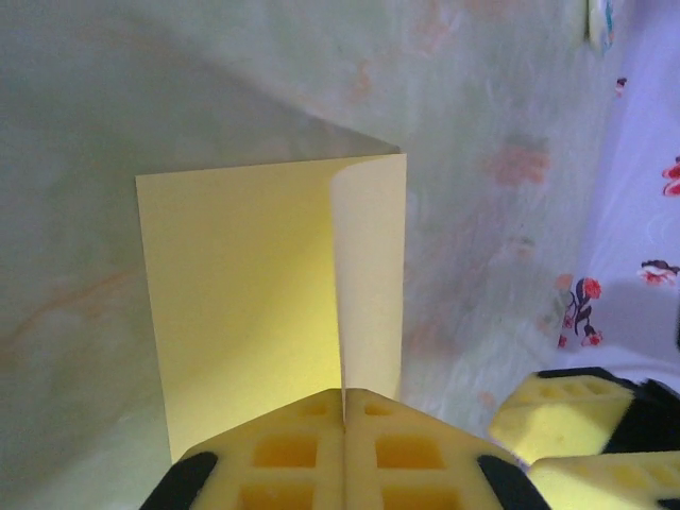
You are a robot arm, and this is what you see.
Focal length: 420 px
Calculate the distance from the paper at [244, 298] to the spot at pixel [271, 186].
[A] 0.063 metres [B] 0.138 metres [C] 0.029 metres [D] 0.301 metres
[C] 0.029 metres
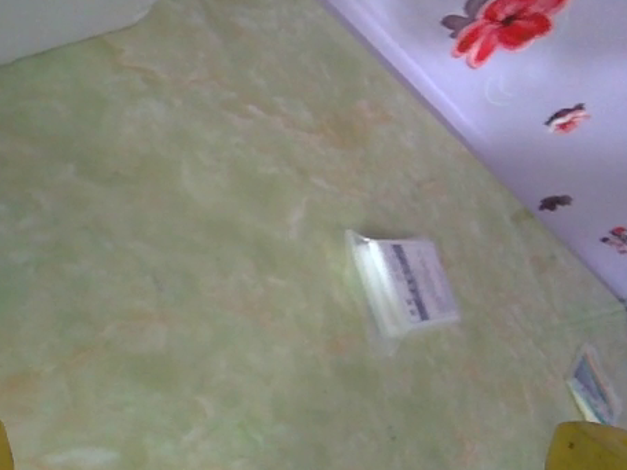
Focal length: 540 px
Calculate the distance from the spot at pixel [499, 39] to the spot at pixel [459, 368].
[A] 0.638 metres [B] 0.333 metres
[B] 0.333 metres
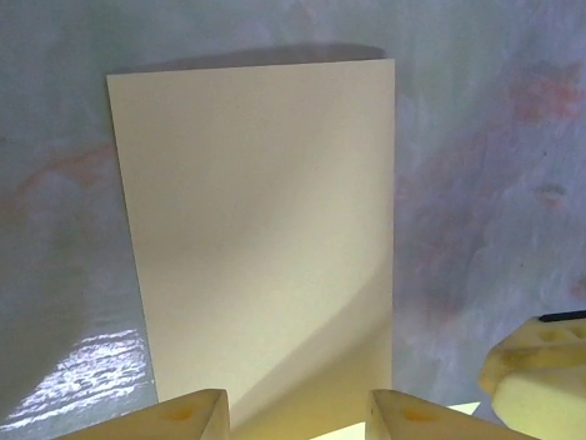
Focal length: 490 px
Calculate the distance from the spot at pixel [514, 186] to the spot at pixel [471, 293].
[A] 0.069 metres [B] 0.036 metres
[A] 0.069 metres
